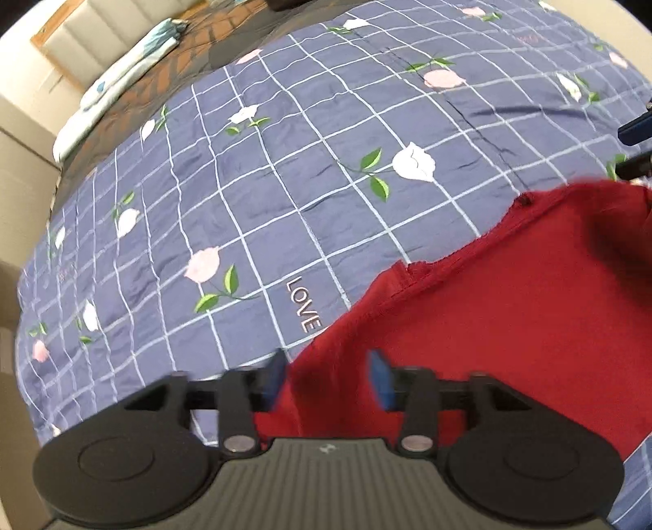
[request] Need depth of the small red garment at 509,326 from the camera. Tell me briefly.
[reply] The distance from the camera to the small red garment at 509,326 is 21.5 cm.
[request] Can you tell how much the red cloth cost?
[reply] No, the photo doesn't show what the red cloth cost.
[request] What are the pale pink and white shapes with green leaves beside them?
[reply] They are flowers printed on the bedding.
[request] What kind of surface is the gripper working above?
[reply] It is working above a bed covered with a patterned fabric.
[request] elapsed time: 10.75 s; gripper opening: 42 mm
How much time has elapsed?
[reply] The elapsed time is 10.75 s.
